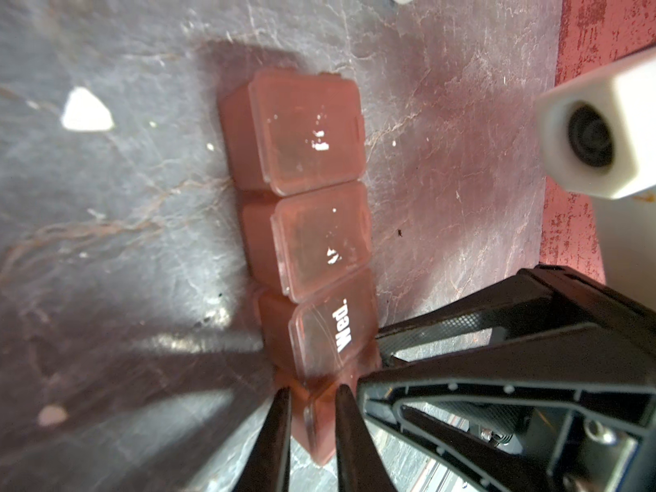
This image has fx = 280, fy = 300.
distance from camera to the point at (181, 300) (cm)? In camera coordinates, the point at (181, 300) has a depth of 7.7 cm.
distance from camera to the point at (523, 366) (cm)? In camera coordinates, the point at (523, 366) has a depth of 8.9 cm.
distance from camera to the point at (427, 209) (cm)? In camera coordinates, the point at (427, 209) has a depth of 18.2 cm.
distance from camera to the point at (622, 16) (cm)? In camera coordinates, the point at (622, 16) has a depth of 43.2 cm.
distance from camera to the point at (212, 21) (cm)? In camera coordinates, the point at (212, 21) has a depth of 7.5 cm.
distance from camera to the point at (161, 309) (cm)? In camera coordinates, the point at (161, 309) has a depth of 7.3 cm.
